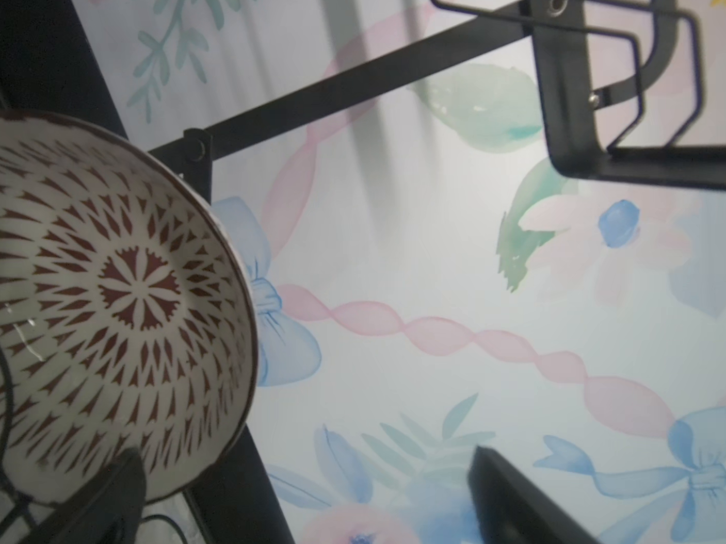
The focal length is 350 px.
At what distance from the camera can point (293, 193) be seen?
227 mm

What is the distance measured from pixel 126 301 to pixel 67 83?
8.9 cm

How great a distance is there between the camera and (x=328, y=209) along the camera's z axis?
0.768 ft

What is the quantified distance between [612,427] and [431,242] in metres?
0.220

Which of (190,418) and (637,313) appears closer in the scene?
(190,418)

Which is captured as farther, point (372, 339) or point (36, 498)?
point (372, 339)

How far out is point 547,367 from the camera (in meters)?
0.296

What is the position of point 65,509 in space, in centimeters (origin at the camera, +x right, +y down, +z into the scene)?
(-5.8, 4.3, 5.9)

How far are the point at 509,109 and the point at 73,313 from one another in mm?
255

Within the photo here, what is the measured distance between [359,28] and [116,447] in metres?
0.229

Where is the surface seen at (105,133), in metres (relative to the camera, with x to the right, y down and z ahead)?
(-0.062, -0.031, 0.075)

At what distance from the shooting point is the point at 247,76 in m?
0.201

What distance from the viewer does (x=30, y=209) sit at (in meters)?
0.101

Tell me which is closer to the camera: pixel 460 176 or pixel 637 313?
pixel 460 176

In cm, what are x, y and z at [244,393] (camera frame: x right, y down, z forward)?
(-3.6, 3.4, 9.8)

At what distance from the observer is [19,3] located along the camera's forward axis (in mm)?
118

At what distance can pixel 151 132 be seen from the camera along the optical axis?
20.1 cm

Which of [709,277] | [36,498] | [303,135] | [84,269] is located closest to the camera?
[36,498]

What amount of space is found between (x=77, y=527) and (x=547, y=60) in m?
0.184

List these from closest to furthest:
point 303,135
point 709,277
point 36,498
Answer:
point 36,498 → point 303,135 → point 709,277

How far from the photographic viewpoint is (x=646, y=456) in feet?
1.098

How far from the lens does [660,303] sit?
289mm

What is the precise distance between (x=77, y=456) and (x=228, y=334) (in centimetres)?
6.7
